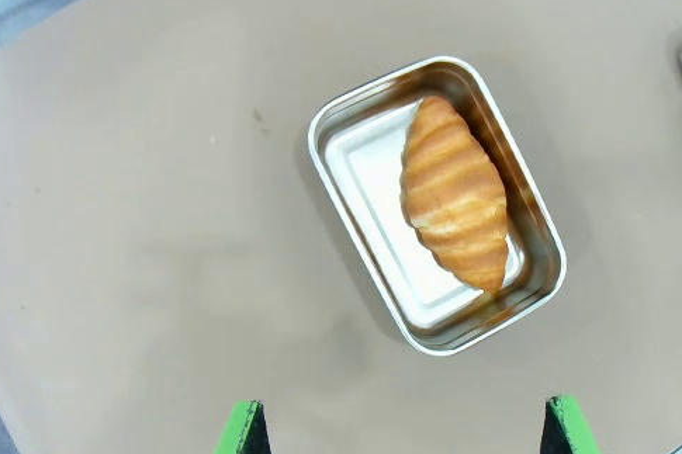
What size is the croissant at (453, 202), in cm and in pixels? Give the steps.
Physical span ≈ 12.7 cm
Opposite edges: (448, 102), (458, 279)
Span in pixels = sqrt((458 - 448)^2 + (279 - 102)^2) = 177 px
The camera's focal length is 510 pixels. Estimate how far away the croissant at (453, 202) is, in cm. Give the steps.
Distance = focal length * physical span / span in pixels = 510 * 12.7 / 177 = 36.6 cm
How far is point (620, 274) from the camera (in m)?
0.407
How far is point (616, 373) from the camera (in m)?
0.412
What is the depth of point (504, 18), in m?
0.380
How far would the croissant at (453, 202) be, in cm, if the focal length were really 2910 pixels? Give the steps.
Distance = focal length * physical span / span in pixels = 2910 * 12.7 / 177 = 208.8 cm
